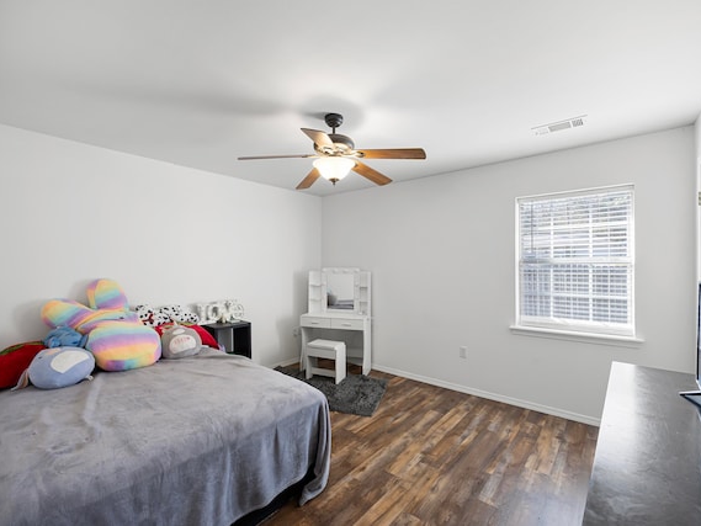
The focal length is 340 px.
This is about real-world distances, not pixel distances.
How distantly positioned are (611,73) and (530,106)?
1.48ft

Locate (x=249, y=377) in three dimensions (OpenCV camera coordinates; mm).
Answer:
(-714, 809, 2372)

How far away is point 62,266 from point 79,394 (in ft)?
4.38

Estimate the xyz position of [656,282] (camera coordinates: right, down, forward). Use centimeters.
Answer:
(248, 16, 272)

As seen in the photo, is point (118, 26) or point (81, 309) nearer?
point (118, 26)

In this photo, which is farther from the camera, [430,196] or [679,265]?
[430,196]

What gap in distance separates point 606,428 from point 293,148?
9.37ft

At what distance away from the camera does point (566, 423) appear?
9.88ft

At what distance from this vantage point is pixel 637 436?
126 cm

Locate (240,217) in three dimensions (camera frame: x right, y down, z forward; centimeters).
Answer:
(-136, -56, 416)

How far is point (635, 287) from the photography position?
282 centimetres

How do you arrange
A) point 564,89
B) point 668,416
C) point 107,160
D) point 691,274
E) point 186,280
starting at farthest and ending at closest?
point 186,280
point 107,160
point 691,274
point 564,89
point 668,416

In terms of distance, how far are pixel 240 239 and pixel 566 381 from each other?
378 centimetres

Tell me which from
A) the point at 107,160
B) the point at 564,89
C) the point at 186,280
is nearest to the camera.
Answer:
the point at 564,89

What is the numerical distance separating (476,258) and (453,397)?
1521 mm

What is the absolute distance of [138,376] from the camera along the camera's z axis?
2402mm

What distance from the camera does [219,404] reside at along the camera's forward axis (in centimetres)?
194

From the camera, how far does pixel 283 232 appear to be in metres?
4.67

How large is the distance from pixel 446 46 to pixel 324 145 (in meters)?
0.83

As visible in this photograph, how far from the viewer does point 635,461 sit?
1.10 meters

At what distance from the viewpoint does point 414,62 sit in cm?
176

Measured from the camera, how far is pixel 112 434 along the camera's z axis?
160 centimetres

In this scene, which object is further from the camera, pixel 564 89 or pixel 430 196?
pixel 430 196
